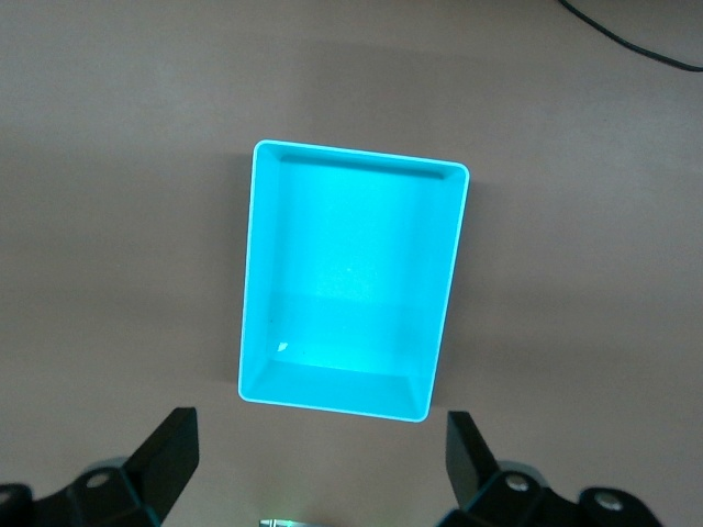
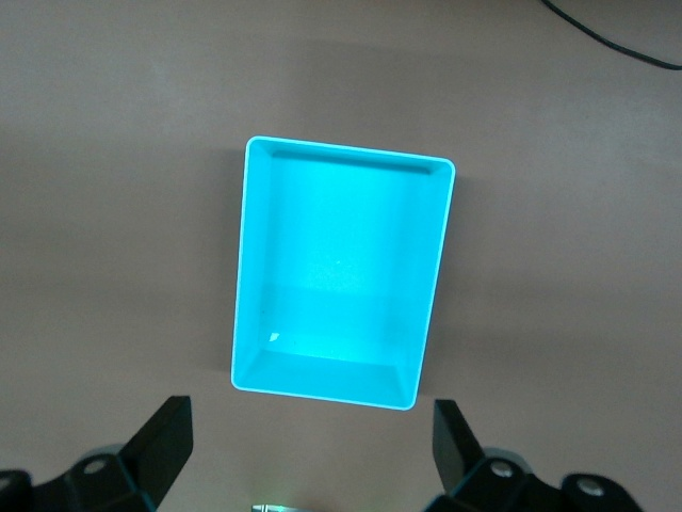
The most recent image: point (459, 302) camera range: 23.7 inches
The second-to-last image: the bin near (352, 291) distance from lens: 23.6 inches
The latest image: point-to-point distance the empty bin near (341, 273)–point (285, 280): 3.3 inches
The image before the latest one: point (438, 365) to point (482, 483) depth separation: 20.0 inches
